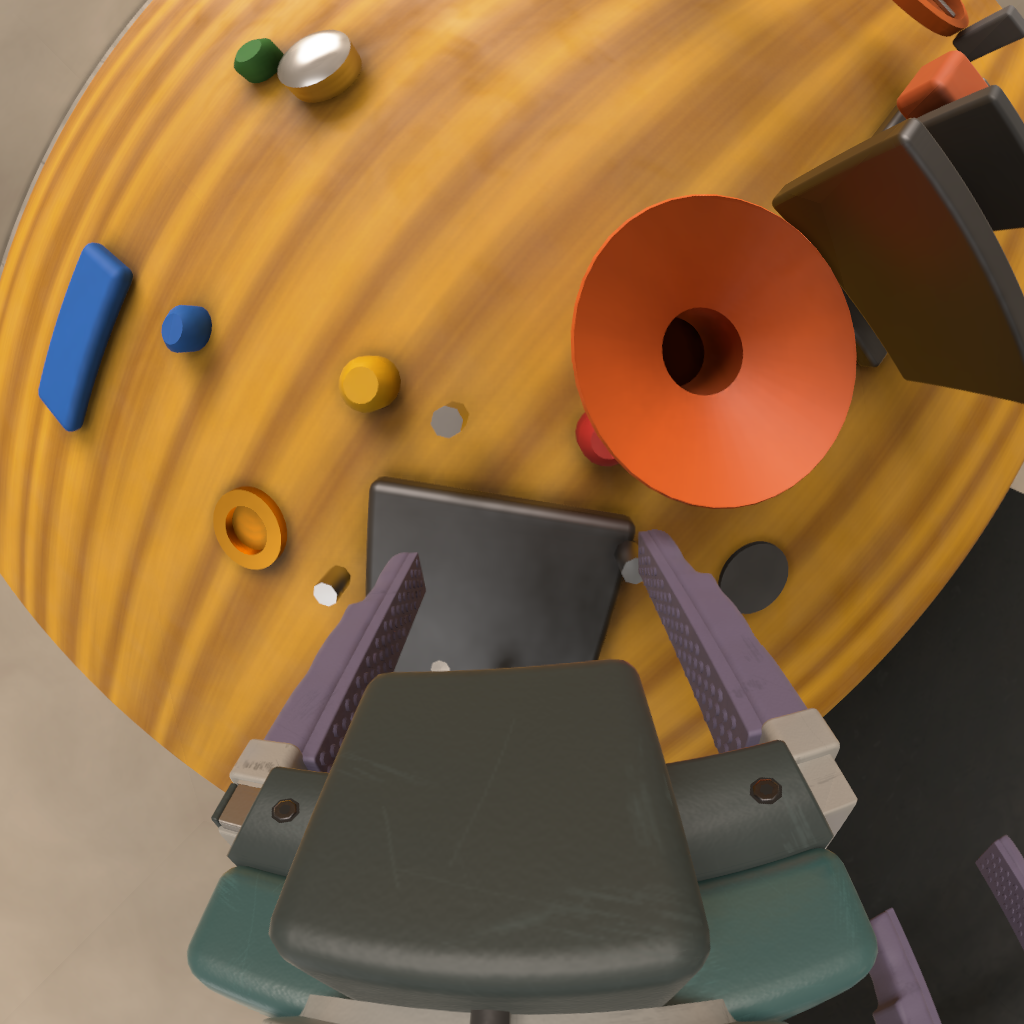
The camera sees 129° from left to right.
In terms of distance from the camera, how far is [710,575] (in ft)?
0.405

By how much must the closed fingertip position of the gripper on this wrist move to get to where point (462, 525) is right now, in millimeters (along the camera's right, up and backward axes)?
(-31, 12, -60)

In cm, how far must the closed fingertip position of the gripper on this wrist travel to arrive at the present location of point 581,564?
7.2

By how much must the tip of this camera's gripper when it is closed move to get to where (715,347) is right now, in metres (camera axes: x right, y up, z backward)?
(0.077, 0.086, 0.001)

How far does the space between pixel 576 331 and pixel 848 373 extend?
0.314 feet

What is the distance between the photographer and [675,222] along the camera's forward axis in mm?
112

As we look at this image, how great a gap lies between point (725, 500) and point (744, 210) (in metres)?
0.094

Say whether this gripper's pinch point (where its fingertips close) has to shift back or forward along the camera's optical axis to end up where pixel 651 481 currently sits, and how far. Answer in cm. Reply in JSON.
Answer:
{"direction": "back", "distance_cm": 3.2}

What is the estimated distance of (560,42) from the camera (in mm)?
153

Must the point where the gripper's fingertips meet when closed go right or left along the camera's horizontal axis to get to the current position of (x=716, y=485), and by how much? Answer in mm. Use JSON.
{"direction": "right", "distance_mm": 60}

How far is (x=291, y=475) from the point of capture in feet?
0.788

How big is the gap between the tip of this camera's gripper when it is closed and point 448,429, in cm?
6.7

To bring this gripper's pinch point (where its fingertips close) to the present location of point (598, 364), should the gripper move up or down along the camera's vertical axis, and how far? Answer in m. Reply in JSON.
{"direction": "up", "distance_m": 0.062}

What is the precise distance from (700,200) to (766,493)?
0.095 m

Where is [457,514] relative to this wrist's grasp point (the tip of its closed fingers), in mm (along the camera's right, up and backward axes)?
(-33, 18, -58)

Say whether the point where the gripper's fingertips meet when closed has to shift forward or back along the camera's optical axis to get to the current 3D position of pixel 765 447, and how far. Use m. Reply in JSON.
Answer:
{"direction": "back", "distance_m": 0.029}

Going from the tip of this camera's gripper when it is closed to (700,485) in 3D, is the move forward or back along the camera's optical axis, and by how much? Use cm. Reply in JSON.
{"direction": "back", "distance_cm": 3.0}

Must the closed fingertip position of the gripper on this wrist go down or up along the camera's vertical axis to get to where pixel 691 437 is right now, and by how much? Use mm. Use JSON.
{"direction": "up", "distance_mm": 44}

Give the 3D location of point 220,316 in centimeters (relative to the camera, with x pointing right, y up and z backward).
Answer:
(-16.9, 11.3, -21.0)

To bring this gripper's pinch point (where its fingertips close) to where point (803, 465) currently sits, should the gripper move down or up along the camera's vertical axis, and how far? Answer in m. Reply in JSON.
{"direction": "up", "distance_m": 0.034}
